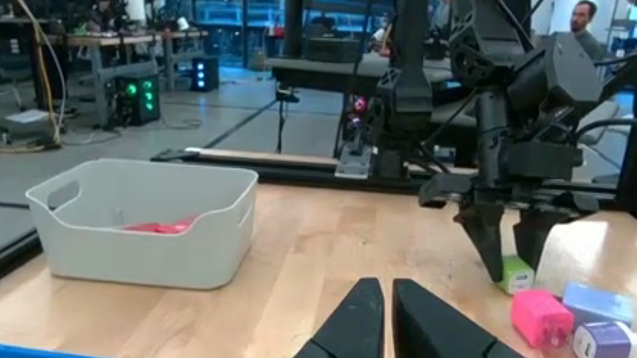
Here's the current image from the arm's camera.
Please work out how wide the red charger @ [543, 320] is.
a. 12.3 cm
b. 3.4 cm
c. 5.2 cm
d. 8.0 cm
c

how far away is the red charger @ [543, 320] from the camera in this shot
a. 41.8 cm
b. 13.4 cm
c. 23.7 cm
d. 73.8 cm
a

